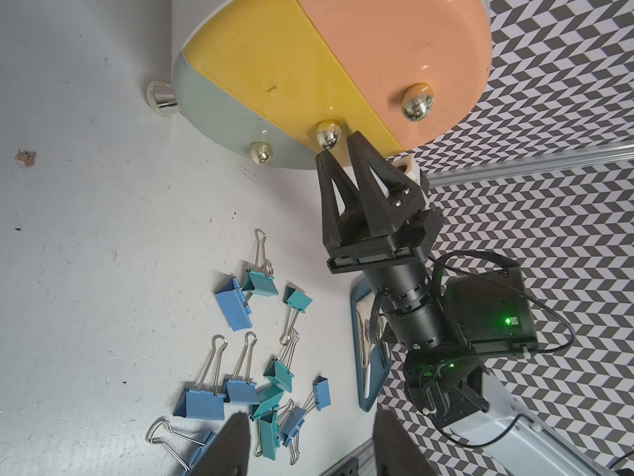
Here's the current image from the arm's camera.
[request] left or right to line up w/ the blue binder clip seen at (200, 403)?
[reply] I'd say left.
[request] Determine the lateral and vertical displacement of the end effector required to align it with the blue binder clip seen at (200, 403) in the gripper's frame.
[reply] It's 0.100 m to the left and 0.161 m down in the gripper's frame.
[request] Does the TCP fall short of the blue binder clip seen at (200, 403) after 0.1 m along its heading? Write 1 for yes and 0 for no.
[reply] 1
